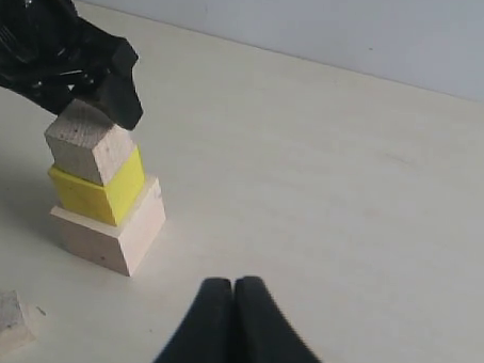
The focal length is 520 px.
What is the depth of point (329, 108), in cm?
71.7
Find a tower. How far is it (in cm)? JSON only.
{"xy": [106, 196], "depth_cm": 46.7}
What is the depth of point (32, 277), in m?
0.565
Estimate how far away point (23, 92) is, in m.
0.406
